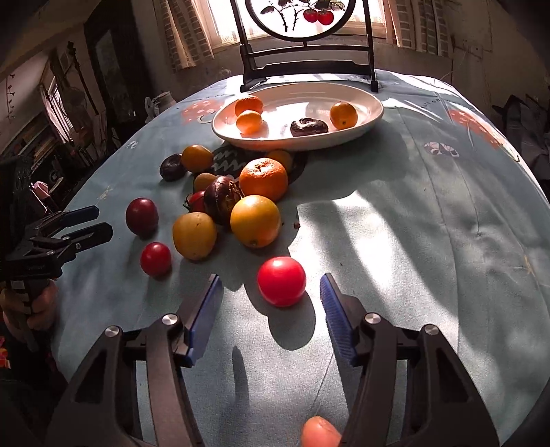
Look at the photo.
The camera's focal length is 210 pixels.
grip width for the red tomato located at <281, 276> - 29 millimeters
point-to-point distance the red tomato located at <281, 276>–the white plate located at <287, 103> - 345 millimeters
more distant: the red tomato located at <281, 276> or the white plate - The white plate
